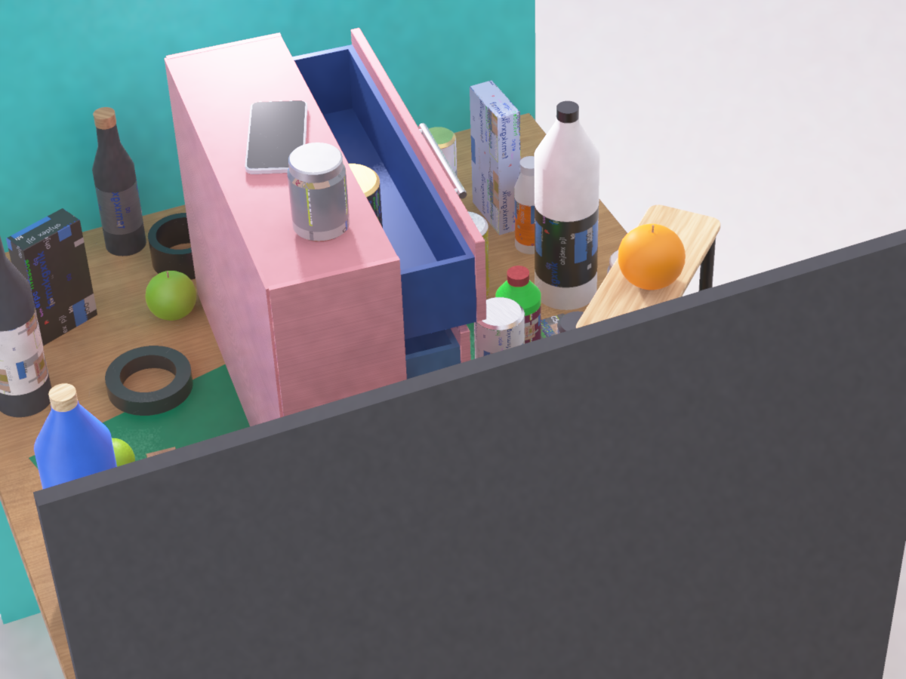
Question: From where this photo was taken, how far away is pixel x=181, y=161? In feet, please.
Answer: approx. 8.9 feet

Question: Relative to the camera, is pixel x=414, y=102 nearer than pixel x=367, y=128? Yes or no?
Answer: no

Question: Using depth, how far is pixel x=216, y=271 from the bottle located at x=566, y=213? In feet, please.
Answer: approx. 1.6 feet

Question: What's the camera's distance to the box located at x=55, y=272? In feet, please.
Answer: approx. 9.0 feet

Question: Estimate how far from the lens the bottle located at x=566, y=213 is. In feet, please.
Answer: approx. 8.9 feet

